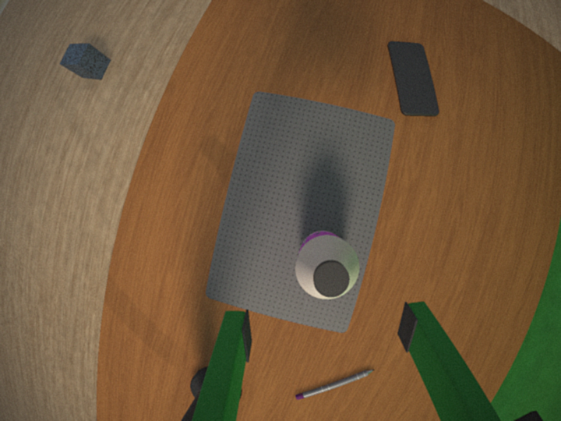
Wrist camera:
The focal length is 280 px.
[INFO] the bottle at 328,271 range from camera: 8.7in
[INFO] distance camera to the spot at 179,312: 16.7in
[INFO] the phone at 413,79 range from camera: 15.2in
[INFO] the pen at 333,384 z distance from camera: 15.1in
